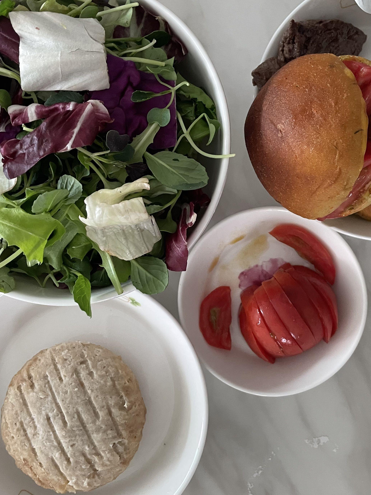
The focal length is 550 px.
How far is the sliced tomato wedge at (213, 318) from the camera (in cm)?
35.9
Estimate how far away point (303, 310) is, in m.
0.34
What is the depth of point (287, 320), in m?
0.34
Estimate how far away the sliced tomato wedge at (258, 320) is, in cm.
34.4
